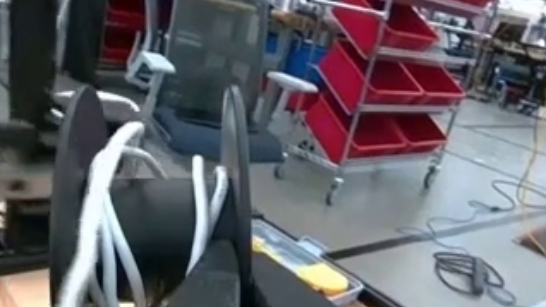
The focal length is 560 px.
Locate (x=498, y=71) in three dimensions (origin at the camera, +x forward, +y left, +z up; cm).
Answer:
(622.0, -230.2, 84.7)

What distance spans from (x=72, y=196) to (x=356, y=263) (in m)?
2.681

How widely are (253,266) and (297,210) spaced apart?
3.064 m

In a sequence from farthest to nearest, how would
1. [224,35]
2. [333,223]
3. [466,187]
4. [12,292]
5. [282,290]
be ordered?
[466,187]
[333,223]
[224,35]
[12,292]
[282,290]

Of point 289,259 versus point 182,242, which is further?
point 289,259

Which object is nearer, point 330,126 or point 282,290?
point 282,290

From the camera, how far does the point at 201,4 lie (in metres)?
2.758

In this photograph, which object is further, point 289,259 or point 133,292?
point 289,259

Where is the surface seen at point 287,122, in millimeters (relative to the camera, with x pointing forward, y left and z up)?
(3706, -79, 199)

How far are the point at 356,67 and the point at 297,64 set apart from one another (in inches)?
19.20

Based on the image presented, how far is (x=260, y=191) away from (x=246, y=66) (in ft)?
2.711

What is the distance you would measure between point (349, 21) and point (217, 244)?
3.326 meters

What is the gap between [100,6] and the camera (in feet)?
14.426

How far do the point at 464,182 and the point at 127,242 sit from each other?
4.599m

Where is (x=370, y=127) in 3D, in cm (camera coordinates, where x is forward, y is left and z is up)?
(357.6, -57.9, 15.5)

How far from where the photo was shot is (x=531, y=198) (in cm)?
440.8

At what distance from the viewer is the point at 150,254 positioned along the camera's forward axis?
12.4cm

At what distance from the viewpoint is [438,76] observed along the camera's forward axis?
12.836 feet

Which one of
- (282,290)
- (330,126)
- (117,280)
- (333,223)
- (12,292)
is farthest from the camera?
(330,126)

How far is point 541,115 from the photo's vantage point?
596.2cm

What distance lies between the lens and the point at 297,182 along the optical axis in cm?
357.8

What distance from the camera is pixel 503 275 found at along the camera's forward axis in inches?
117.58

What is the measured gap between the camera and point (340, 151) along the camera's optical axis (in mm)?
3396
